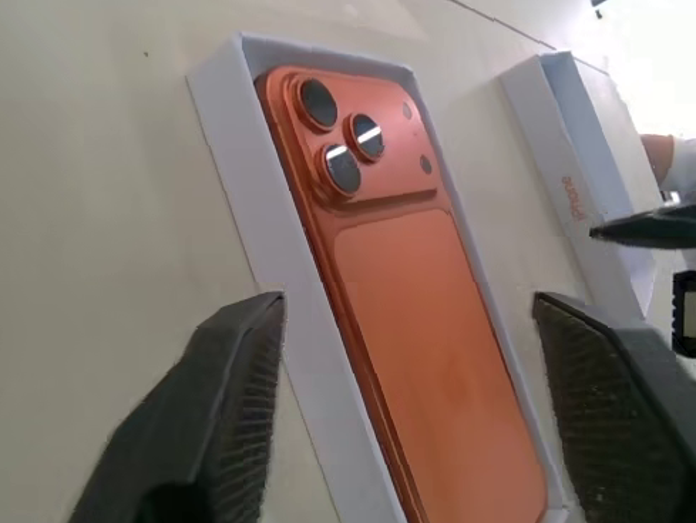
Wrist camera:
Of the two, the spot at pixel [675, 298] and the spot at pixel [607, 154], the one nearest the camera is the spot at pixel [675, 298].
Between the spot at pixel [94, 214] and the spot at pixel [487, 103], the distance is 268 millimetres.
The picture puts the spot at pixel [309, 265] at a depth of 143 millimetres.
